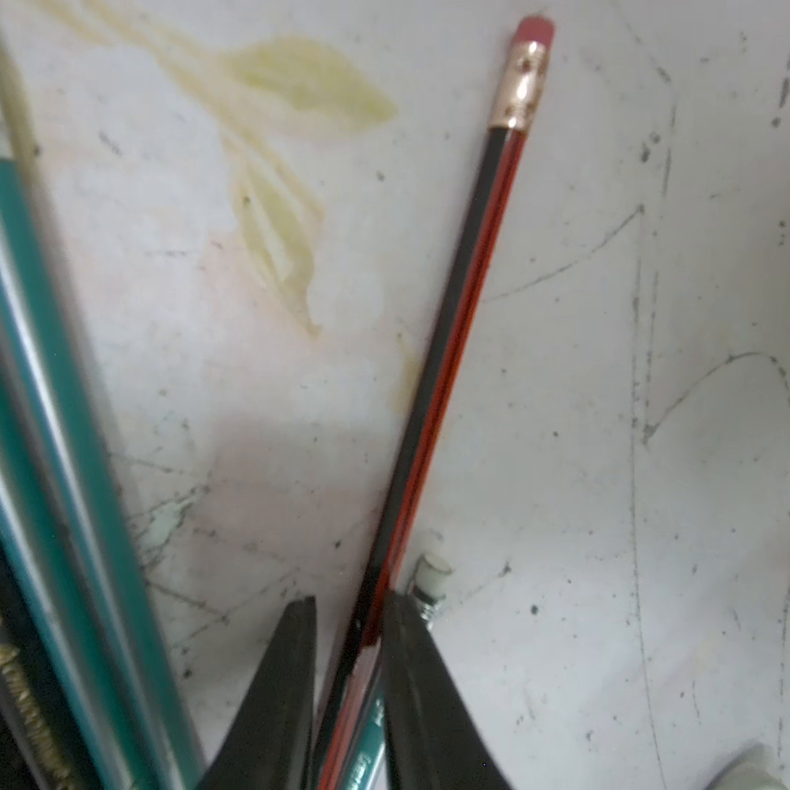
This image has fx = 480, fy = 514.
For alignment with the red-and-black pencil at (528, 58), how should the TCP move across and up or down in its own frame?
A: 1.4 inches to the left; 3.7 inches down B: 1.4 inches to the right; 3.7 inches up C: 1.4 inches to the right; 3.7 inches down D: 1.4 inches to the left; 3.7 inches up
B
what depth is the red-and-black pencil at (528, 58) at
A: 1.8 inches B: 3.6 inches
B
